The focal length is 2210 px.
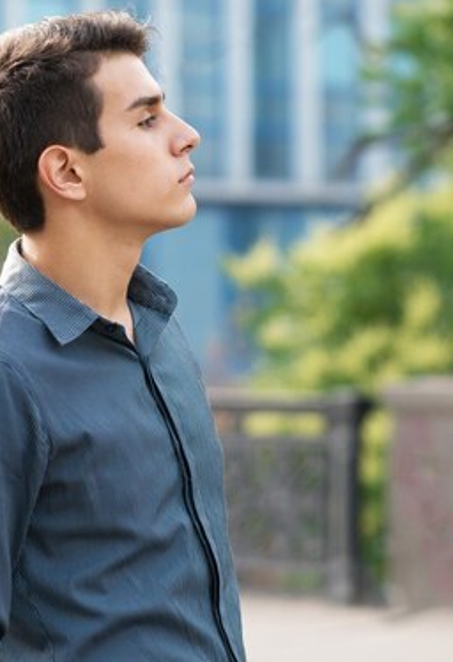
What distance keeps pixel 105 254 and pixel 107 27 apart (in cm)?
29

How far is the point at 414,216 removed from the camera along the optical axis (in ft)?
75.8

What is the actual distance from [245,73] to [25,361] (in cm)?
5856

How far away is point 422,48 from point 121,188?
66.7 ft

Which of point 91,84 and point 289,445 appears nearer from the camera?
point 91,84

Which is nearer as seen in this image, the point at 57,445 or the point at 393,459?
the point at 57,445

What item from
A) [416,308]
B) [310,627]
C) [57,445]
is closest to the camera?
[57,445]

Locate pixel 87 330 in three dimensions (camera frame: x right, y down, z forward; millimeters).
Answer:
(-172, -1, 2731)

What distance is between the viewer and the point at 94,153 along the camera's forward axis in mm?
2726

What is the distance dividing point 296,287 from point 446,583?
1049 cm

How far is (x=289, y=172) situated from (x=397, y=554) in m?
48.4

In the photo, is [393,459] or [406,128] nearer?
[393,459]

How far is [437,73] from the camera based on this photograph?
2256 centimetres

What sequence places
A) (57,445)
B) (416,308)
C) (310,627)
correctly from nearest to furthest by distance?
(57,445) → (310,627) → (416,308)

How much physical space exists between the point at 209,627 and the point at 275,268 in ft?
68.3

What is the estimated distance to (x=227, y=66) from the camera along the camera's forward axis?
60.5 metres

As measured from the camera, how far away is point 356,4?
61.5 metres

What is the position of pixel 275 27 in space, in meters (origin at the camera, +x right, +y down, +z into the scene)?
(1.34, -8.35, 61.06)

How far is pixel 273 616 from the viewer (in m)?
12.9

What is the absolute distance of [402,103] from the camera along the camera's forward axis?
904 inches

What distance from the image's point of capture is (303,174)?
60.9 m

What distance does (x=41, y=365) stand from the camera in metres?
2.65

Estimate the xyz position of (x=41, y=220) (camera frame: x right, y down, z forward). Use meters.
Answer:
(-0.23, -0.14, 2.78)
